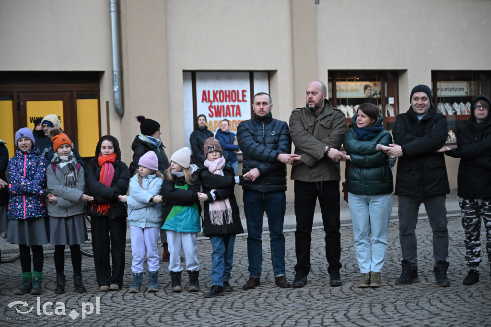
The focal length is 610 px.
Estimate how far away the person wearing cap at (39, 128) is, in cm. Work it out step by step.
Edge pixels: (37, 117), (41, 137)
Physical span ≈ 32.5 cm
Apparent span = √((41 − 37)² + (137 − 117)²) = 20 px
Depth = focal length × physical span / apparent span = 610 × 32.5 / 20 = 991.2 cm
